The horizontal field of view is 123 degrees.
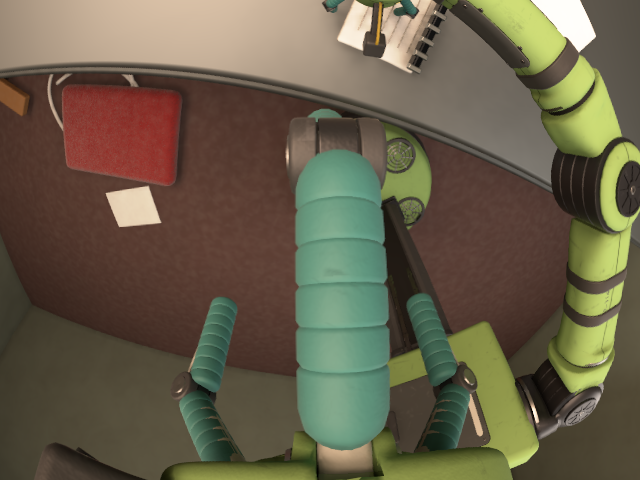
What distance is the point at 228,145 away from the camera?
1.217 meters

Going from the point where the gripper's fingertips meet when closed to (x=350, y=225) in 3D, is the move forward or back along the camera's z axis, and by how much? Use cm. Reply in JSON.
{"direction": "back", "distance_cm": 9.1}

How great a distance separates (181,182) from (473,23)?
138.6 centimetres

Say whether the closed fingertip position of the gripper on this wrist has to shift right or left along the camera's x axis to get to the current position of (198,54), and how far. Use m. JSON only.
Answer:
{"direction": "left", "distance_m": 0.199}

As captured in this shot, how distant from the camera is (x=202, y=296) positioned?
1.758 meters

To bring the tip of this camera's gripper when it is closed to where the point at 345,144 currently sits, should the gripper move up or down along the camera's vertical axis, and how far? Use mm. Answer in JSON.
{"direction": "up", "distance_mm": 23}

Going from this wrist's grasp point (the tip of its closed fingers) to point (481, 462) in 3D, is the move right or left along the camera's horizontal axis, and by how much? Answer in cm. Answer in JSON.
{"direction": "right", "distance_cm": 2.4}

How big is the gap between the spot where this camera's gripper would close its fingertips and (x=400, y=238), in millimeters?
840

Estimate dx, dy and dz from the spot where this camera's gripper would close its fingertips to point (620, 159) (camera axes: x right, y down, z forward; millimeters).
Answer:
(250, -76, 20)

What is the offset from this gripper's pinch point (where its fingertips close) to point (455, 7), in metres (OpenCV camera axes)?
(0.104, -0.189, 0.034)

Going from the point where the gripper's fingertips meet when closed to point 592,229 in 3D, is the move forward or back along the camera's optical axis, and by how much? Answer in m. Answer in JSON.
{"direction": "forward", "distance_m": 0.074}

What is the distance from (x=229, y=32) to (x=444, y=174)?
119.8 cm

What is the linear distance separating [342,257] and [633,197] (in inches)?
11.77

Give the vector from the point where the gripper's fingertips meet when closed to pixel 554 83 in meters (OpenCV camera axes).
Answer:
(0.179, -0.129, 0.026)

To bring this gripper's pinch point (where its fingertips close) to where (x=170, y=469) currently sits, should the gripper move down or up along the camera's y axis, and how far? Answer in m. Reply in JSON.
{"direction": "down", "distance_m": 0.034}

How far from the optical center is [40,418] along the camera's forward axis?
4.026 feet

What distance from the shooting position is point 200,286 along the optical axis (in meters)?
1.706

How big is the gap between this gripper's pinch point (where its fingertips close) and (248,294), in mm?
1705

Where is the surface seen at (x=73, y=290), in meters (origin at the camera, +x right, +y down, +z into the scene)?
(-1.927, 0.395, 1.748)

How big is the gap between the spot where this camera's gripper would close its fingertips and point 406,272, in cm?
73.1
